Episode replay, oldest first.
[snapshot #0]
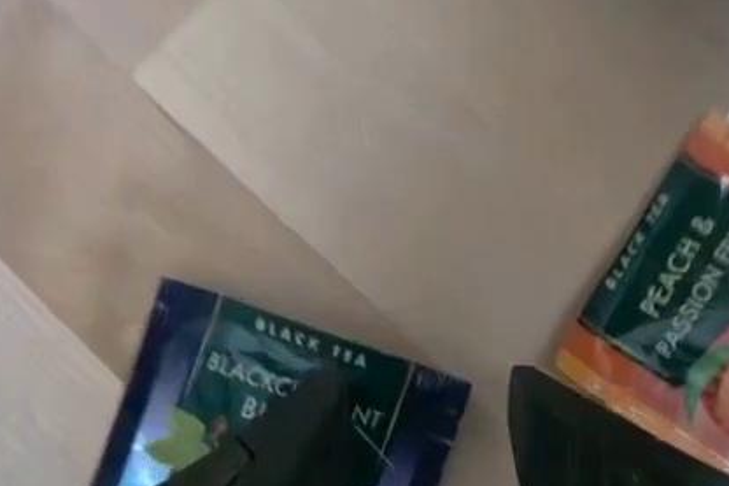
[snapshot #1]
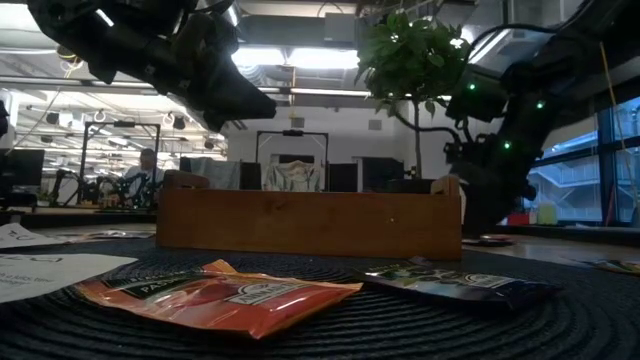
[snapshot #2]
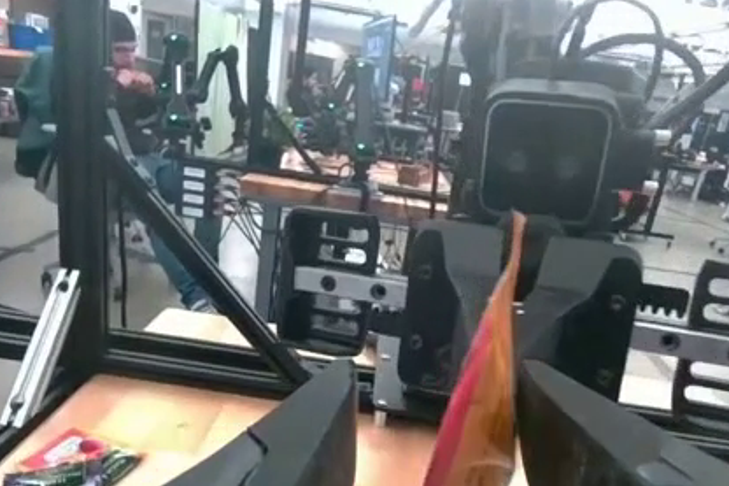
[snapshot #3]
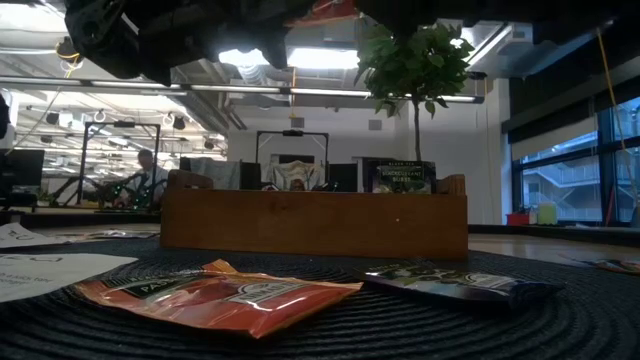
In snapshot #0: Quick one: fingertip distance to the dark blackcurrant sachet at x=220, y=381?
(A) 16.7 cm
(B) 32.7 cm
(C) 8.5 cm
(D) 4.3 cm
(D) 4.3 cm
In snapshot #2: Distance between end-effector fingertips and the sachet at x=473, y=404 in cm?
1.3 cm
